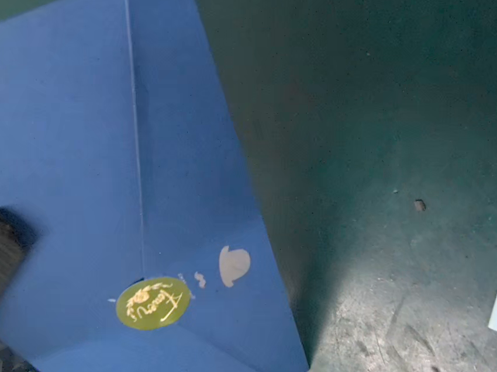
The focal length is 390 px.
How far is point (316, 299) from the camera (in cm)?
24.1
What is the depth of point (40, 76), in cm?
11.5
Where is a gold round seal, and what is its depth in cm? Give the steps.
Pixel: (152, 304)
Edges: (116, 311), (190, 297)
Size in pixels = √((190 − 116)² + (311 − 297)²) = 75 px
Actual size ≈ 3.3 cm
Depth = focal length × actual size / size in pixels = 390 × 3.3 / 75 = 17.2 cm
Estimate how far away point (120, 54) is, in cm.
11.8
